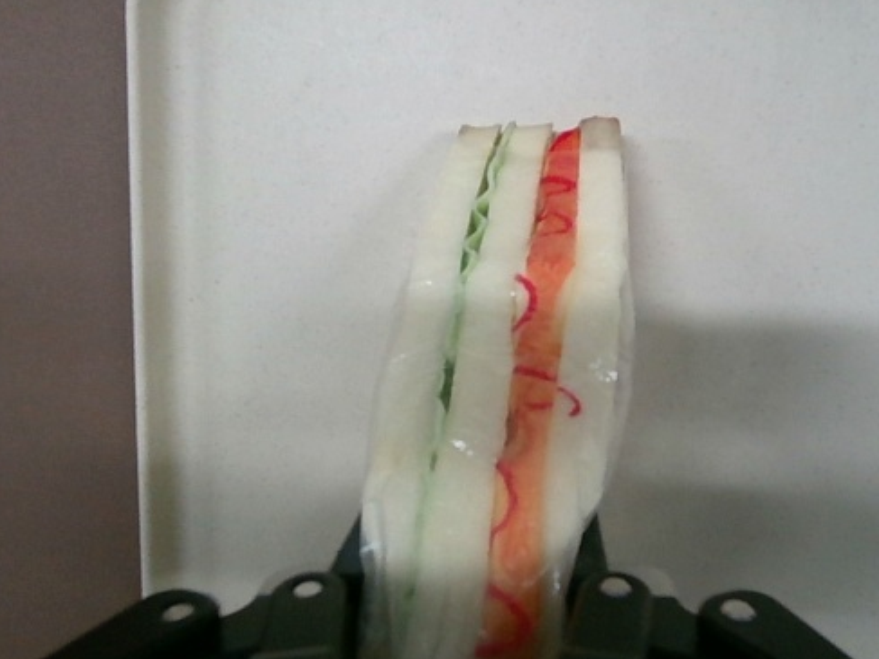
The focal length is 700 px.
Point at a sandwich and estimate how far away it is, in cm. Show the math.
Position in the image: (506, 407)
Edge pixels: (377, 407), (616, 442)
Apparent size = sqrt((616 - 377)**2 + (442 - 407)**2) = 242 px
Real size ~ 5.1 cm
Distance from the camera = focal length * real size / apparent size = 700 * 5.1 / 242 = 14.8 cm
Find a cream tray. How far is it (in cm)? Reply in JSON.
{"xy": [858, 134], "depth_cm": 20.5}
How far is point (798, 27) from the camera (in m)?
0.201
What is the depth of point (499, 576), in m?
0.125
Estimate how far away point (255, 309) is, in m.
0.218
